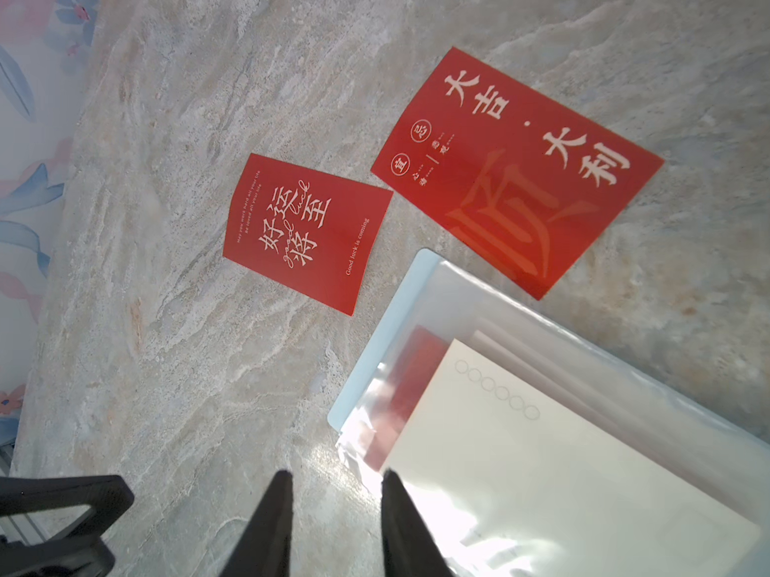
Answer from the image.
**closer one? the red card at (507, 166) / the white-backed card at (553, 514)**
the white-backed card

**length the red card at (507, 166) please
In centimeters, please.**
14.7 centimeters

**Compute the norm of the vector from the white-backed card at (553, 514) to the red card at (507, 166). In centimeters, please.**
18.9 centimeters

